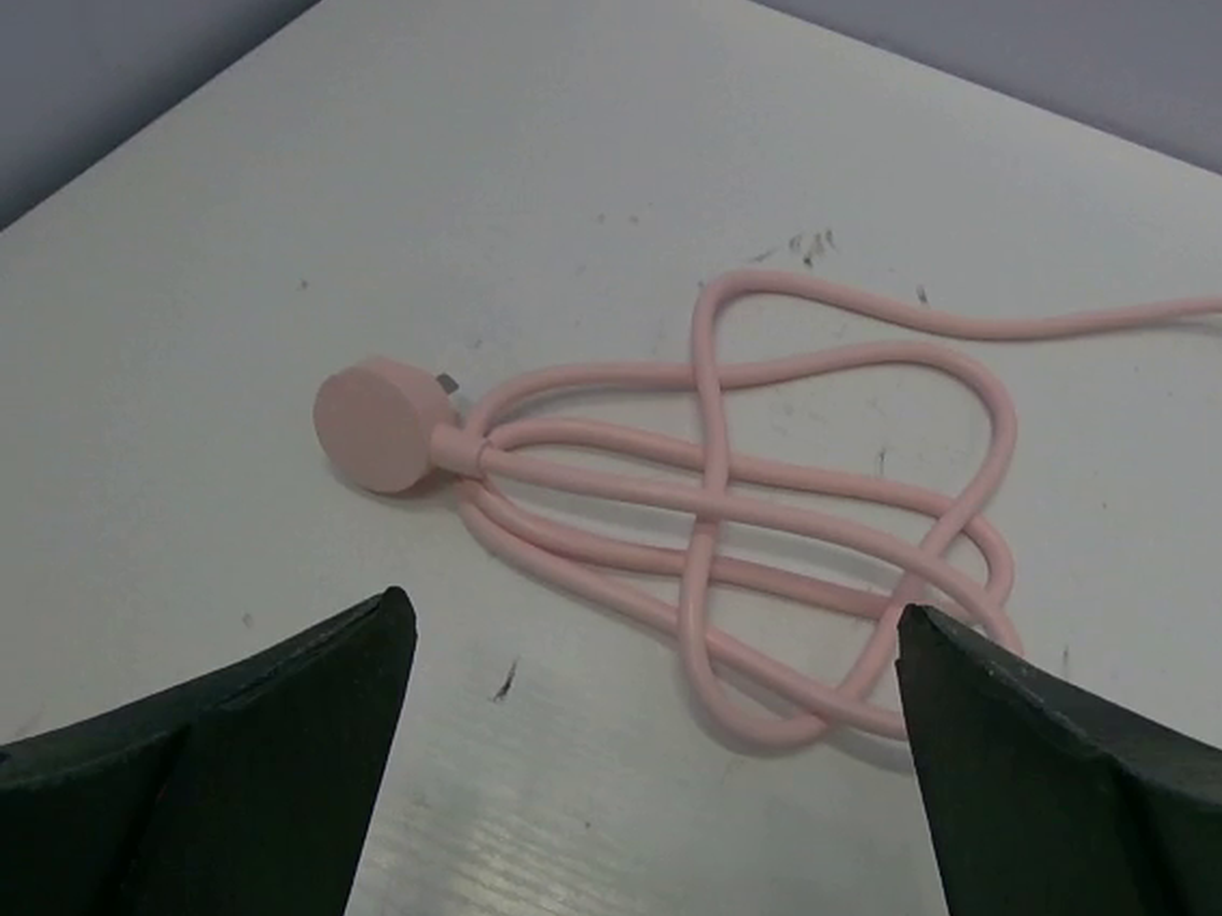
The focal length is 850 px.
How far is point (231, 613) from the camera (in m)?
0.223
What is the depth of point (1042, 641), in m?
0.264
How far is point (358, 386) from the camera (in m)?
0.239
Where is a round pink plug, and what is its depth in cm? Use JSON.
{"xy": [380, 410], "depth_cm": 24.1}
